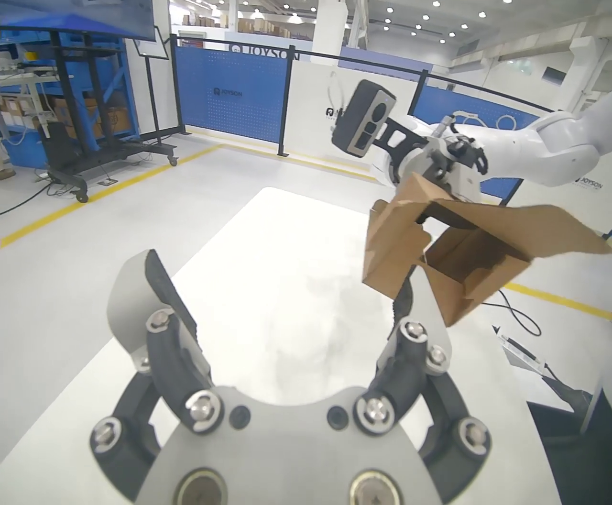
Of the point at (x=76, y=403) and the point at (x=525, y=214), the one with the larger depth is the point at (x=76, y=403).
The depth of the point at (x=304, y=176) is 2.63 metres.
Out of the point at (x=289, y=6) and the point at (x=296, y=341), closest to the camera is the point at (x=296, y=341).
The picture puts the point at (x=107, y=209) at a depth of 1.56 metres.
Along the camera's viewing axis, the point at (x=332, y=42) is 3.30 metres out.
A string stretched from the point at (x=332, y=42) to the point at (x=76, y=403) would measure 4.66 metres.
